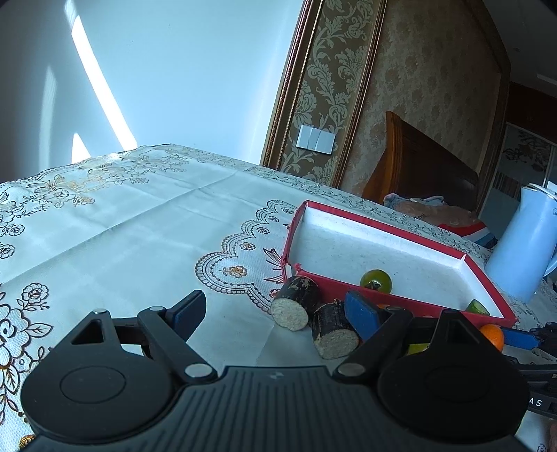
Tell me if the dark sugarcane stub @ <298, 298> would slide into a 3in opening without touching the sides. (yes/no) Answer: Yes.
